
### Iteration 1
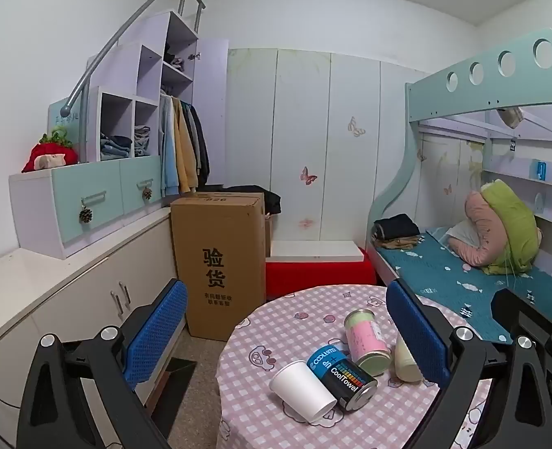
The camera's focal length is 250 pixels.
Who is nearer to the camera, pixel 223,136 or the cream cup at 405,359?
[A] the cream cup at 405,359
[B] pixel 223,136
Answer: [A]
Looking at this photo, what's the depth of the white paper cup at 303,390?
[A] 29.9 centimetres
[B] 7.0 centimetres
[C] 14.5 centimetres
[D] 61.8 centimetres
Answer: [A]
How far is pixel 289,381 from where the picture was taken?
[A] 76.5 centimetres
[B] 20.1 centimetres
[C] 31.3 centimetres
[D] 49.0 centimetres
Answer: [C]
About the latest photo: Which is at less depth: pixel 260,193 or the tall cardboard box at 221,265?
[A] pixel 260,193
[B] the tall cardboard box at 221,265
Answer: [B]
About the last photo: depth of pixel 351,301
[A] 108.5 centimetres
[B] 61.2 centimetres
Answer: [B]

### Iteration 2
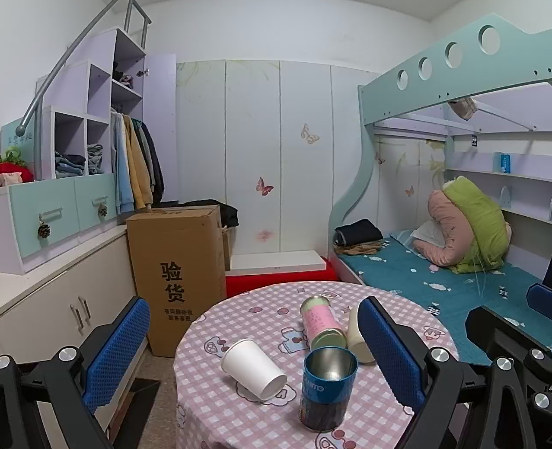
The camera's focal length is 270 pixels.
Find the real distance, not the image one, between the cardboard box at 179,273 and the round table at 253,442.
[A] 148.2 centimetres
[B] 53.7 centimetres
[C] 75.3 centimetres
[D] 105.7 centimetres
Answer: [D]
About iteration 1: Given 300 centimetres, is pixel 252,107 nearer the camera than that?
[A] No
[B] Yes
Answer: [B]

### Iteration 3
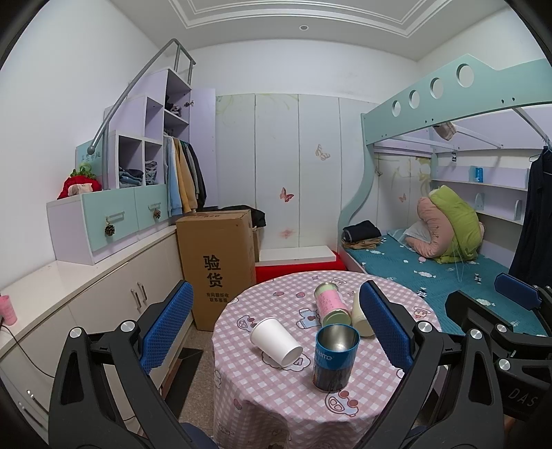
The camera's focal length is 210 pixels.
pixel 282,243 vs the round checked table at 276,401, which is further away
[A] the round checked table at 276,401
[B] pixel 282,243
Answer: [B]
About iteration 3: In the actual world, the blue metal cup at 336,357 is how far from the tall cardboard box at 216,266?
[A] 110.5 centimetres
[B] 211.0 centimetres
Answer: [A]
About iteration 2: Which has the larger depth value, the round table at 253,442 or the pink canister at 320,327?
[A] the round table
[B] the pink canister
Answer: [B]
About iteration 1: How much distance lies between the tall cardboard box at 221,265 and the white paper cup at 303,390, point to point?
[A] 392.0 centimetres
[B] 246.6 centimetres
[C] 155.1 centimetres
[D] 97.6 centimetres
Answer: [D]
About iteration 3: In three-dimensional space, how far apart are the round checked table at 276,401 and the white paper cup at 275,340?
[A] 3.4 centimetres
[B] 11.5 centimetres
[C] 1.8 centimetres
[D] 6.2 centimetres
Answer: [B]
